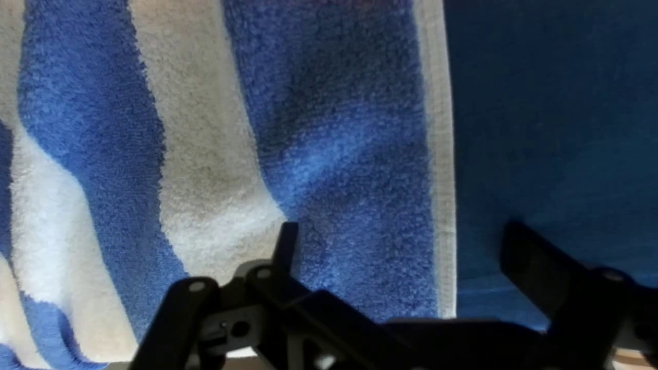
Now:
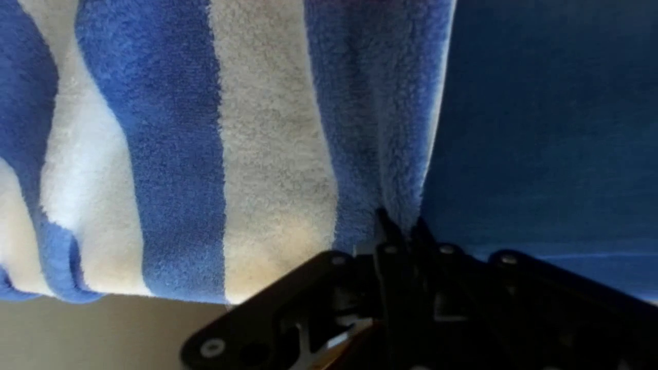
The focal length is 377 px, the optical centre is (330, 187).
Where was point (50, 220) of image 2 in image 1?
[36, 300]
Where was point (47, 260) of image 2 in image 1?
[39, 340]
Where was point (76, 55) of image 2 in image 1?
[29, 143]
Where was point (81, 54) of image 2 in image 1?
[34, 141]
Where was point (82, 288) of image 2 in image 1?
[82, 360]
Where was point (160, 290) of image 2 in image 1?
hidden
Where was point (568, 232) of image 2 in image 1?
hidden
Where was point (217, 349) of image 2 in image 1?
on the gripper
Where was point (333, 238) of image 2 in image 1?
hidden
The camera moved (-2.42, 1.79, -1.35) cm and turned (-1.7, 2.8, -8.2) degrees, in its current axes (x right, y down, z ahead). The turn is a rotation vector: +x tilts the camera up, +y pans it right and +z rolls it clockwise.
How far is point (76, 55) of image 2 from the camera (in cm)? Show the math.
Match in image 1: (29, 143)
Lens distortion: small
With the camera's turn undone = (29, 143) rotated by (1.7, -2.8, 8.2) degrees = (7, 84)
Disparity in x = 7 - 76 = -69 px
Pixels from centre = 7 - 330 = -323 px
Depth = (focal length * move right - pixels from centre * move ahead) / disparity = (377 * (-2.42) - (-323) * (-1.35)) / (-69) = (-912.34 - 436.05) / (-69) = -1348.39 / (-69) = 19.5 cm
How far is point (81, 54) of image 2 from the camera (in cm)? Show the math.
Match in image 1: (34, 141)
Lens distortion: small
With the camera's turn undone = (34, 141) rotated by (1.7, -2.8, 8.2) degrees = (12, 82)
Disparity in x = 12 - 81 = -69 px
Pixels from centre = 12 - 330 = -318 px
Depth = (focal length * move right - pixels from centre * move ahead) / disparity = (377 * (-2.42) - (-318) * (-1.35)) / (-69) = (-912.34 - 429.3) / (-69) = -1341.64 / (-69) = 19.4 cm
